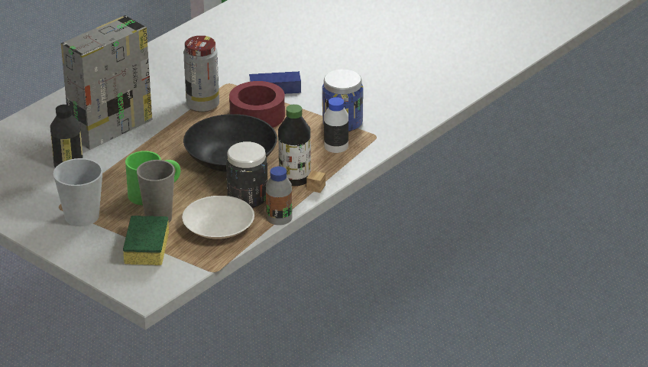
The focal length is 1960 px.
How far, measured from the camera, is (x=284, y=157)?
12.108 feet

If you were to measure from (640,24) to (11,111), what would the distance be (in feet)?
5.914

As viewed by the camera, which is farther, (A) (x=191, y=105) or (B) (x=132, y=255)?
(A) (x=191, y=105)

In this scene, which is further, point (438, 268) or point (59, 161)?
point (438, 268)

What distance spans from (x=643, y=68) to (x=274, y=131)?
1.909m

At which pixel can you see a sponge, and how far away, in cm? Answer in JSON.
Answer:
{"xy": [146, 240], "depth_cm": 351.8}

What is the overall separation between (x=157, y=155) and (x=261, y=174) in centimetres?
20.5

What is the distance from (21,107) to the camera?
207.36 inches

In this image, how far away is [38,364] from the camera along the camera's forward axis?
4372 mm

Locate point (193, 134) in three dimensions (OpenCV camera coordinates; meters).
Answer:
(-0.253, -0.094, 3.811)

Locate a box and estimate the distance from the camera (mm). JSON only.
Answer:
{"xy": [108, 79], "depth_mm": 3782}

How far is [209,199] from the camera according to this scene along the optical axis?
11.965 feet

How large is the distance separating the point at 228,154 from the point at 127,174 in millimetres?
198

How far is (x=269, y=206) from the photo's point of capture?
3.600m

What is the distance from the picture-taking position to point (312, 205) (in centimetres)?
366.8

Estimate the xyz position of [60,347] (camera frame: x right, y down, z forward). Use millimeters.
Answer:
(-594, 370, 4420)

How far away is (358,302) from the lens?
14.938ft

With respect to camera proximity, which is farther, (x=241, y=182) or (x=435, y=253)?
(x=435, y=253)

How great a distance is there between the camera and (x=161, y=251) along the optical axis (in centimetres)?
350.2
